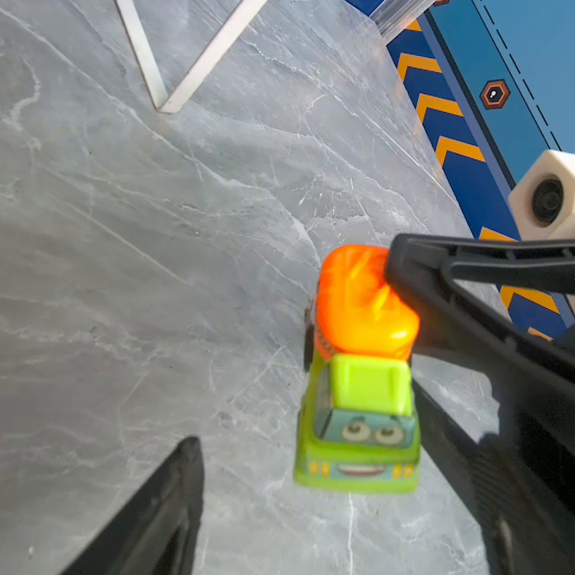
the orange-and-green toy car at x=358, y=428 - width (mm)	25
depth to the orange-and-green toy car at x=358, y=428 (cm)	8.8
